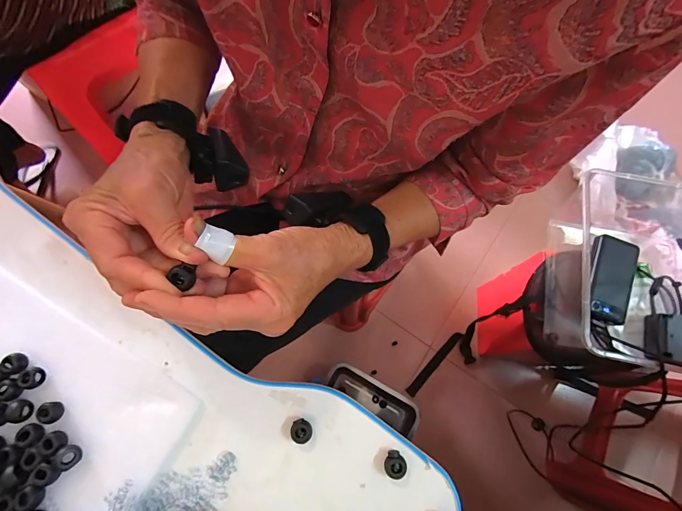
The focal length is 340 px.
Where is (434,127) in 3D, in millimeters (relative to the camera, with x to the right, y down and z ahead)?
(68, -93, 246)

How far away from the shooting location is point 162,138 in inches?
10.44

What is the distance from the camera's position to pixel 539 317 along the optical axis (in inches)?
25.32

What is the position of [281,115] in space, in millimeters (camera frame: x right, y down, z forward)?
(-56, -133, 323)

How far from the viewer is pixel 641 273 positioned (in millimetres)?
650

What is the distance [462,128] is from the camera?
0.24 metres

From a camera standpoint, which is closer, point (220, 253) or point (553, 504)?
point (220, 253)

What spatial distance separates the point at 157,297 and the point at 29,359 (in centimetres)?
19.7

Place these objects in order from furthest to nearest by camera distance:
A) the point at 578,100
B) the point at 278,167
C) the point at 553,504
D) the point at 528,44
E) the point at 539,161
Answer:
the point at 553,504 > the point at 278,167 > the point at 539,161 > the point at 578,100 > the point at 528,44

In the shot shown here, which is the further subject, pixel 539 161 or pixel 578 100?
pixel 539 161

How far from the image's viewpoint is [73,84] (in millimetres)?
736

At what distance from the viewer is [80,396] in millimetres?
291

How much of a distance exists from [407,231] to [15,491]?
1.227ft

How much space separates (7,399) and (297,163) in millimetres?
329

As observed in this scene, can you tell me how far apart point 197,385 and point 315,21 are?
30.6cm

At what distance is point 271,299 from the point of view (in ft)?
0.76

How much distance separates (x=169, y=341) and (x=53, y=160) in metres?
1.20

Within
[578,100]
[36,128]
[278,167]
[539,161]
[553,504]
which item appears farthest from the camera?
[36,128]

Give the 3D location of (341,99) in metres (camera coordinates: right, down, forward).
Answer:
(0.000, -0.144, 0.314)

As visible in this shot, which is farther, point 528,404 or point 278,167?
point 528,404

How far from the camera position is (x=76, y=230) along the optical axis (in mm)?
221

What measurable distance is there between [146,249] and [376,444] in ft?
0.79

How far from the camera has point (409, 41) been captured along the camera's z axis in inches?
8.56
